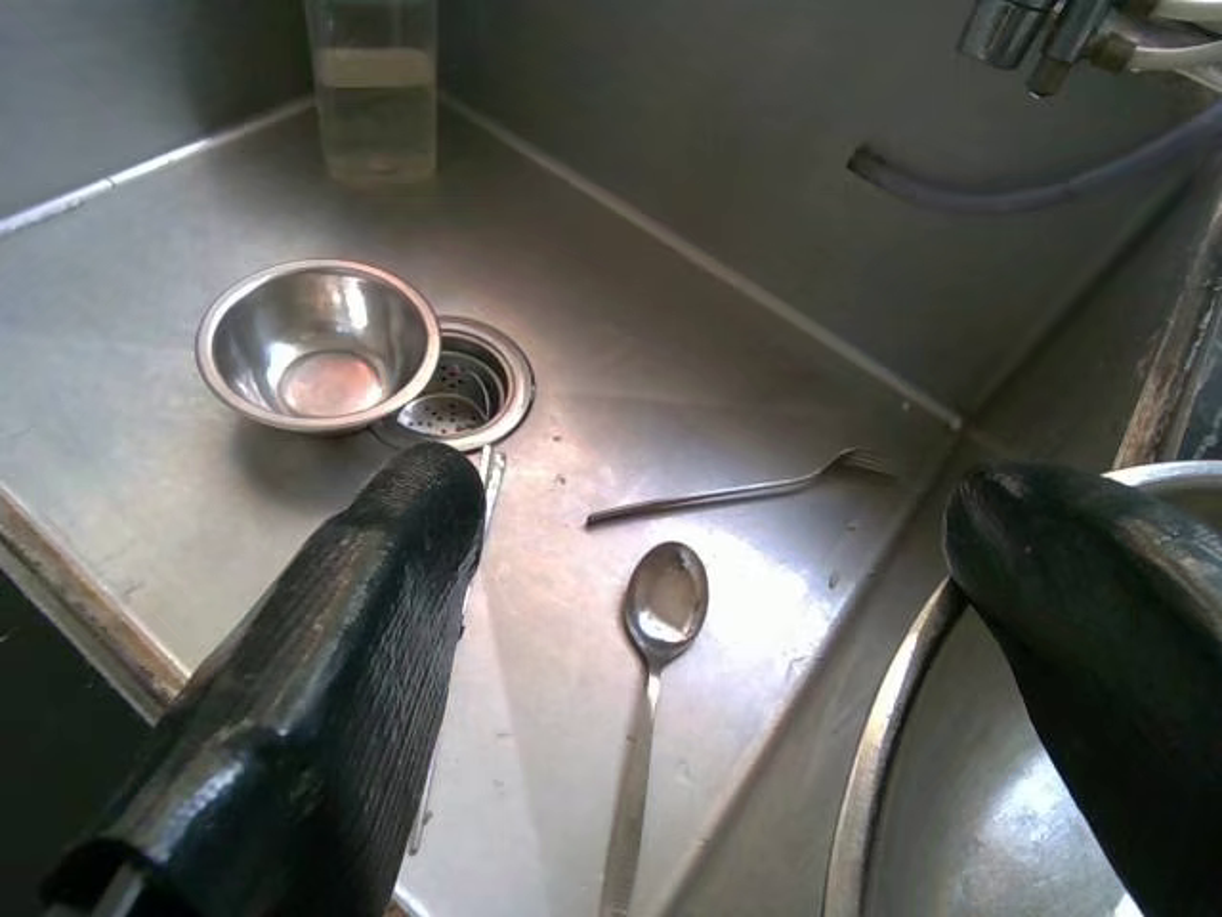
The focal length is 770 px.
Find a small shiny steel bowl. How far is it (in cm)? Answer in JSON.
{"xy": [317, 346], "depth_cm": 43.9}
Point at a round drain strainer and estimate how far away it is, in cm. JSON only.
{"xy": [459, 379], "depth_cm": 46.3}
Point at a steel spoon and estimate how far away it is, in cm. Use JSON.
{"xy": [655, 650], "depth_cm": 37.3}
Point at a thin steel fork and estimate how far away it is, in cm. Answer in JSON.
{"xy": [736, 490], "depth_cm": 43.6}
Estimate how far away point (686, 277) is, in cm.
52.8
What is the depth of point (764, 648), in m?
0.382
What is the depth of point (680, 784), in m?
0.340
